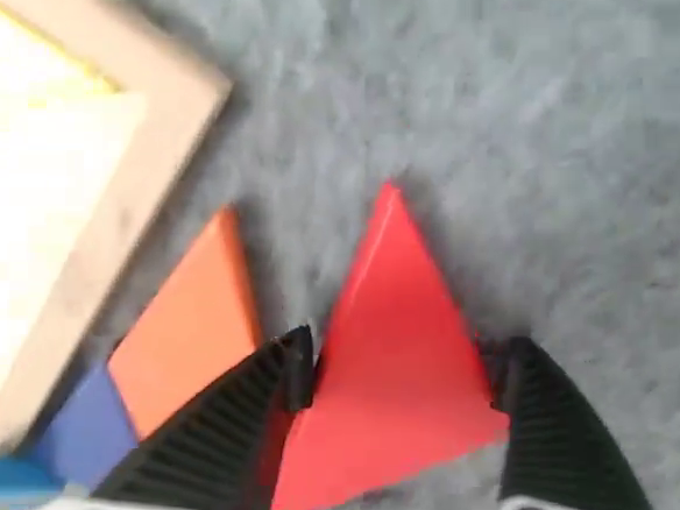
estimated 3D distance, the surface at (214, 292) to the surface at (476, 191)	5.6 centimeters
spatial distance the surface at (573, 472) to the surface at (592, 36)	7.0 centimeters
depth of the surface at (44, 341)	11.7 centimeters
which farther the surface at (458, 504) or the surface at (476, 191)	The surface at (458, 504)
